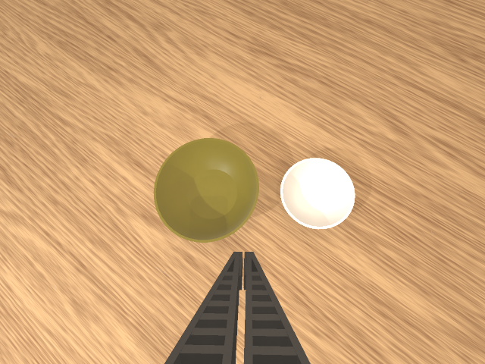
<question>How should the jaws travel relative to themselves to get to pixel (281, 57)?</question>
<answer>I'd say 2.1in right, 5.7in up and 13.2in forward.</answer>
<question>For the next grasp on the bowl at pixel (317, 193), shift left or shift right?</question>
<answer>Right, that's it.</answer>
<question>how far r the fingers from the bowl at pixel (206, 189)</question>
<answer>I estimate 9.0in.</answer>
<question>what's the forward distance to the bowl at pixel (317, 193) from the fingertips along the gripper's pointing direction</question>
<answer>Still 8.1in.</answer>
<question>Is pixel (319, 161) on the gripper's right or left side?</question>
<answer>Should be right.</answer>
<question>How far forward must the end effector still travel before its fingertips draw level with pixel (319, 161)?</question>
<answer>Approximately 8.3in.</answer>
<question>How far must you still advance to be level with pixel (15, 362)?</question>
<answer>4.5in more.</answer>
